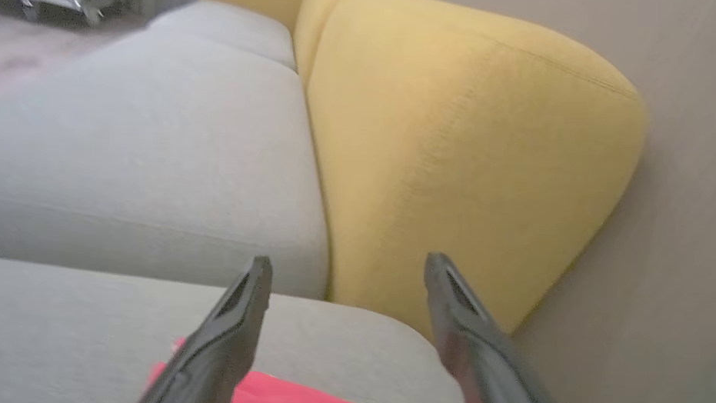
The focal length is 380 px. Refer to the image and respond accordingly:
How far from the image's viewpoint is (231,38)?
1475 mm

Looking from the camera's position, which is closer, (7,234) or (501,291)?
(7,234)

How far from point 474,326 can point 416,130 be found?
15.41 inches

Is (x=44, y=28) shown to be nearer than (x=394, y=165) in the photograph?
No

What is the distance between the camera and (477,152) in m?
0.426

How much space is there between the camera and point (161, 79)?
0.806 metres

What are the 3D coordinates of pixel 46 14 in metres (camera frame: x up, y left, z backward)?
(1.081, 1.797, -2.146)

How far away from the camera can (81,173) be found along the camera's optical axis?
466mm

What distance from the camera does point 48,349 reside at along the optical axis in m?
0.244

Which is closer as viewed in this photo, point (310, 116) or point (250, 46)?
point (310, 116)

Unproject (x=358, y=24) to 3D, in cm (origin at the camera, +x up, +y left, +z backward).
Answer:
(39.9, 0.1, -89.4)

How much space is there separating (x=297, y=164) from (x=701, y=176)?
22.80 inches

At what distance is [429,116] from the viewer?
17.42 inches

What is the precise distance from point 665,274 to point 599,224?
0.093 m

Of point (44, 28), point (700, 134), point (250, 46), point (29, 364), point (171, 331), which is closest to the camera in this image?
point (29, 364)

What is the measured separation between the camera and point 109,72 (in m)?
0.751

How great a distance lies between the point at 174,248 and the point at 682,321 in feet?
1.983

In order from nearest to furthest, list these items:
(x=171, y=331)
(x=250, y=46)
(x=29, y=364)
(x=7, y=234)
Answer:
(x=29, y=364) < (x=171, y=331) < (x=7, y=234) < (x=250, y=46)

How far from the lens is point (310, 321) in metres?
0.378

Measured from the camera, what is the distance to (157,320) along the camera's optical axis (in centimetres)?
30.5

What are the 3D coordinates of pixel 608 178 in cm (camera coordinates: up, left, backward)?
(2.8, -30.3, -46.9)

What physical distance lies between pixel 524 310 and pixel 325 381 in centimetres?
38.5

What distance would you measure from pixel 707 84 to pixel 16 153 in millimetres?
844
